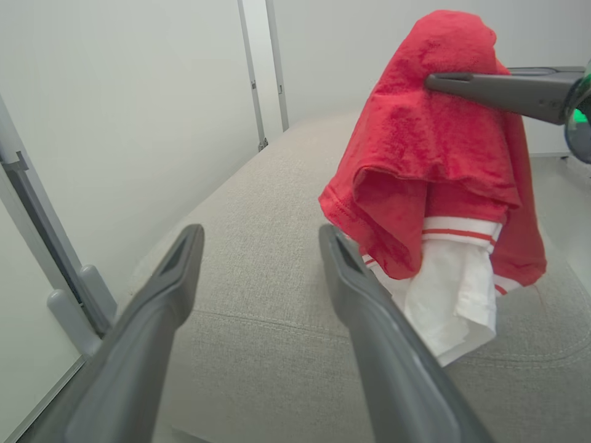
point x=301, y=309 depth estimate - 30 centimetres
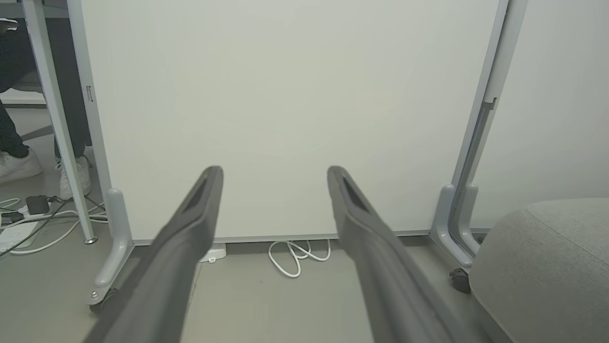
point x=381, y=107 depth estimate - 71 centimetres
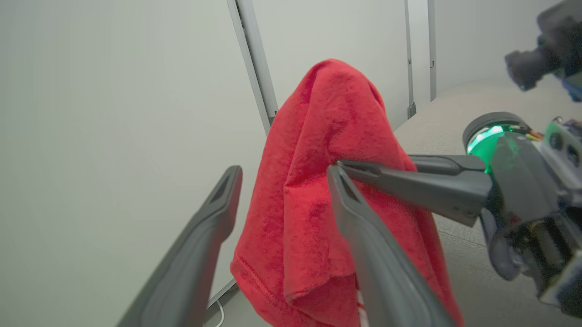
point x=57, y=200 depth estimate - 39 centimetres
